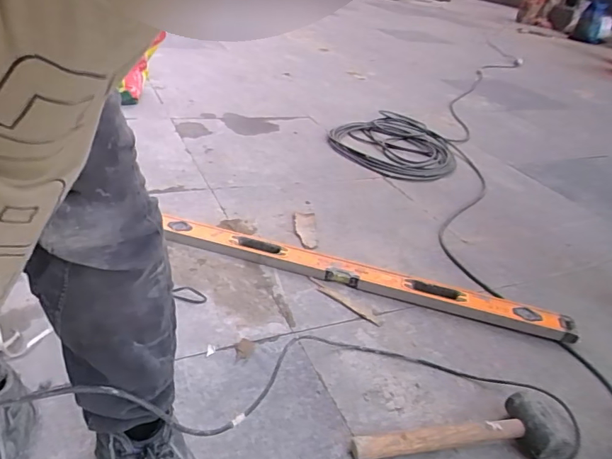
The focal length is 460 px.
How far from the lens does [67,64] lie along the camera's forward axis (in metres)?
0.207

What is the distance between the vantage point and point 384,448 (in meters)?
0.662

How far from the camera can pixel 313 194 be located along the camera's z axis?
57.80 inches

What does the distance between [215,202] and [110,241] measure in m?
0.962

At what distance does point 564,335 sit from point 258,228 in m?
0.738

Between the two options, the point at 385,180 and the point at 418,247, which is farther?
the point at 385,180

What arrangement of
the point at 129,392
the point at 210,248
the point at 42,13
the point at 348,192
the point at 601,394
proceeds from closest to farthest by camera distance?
the point at 42,13 < the point at 129,392 < the point at 601,394 < the point at 210,248 < the point at 348,192

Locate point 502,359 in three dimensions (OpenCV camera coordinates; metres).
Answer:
(0.392, 0.259, 0.921)

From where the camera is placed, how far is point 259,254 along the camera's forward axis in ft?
3.501

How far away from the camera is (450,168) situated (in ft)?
5.820

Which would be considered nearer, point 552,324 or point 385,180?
point 552,324

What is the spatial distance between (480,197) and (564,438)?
1.041 meters

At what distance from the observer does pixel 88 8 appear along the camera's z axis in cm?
19.4

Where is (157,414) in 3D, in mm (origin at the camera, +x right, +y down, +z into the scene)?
(-163, 204, 507)

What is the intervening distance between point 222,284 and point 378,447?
1.556 feet

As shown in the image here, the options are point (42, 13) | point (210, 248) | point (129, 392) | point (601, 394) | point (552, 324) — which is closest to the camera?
point (42, 13)

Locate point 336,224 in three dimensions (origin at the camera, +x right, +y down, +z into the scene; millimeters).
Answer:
(83, -15, 1278)

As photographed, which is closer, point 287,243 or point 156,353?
point 156,353

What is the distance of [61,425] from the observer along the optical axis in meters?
0.665

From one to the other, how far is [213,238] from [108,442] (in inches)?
24.61

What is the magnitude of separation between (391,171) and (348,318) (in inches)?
35.94

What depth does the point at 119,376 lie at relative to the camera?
45.8 centimetres

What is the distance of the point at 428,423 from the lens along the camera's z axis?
72.2 centimetres
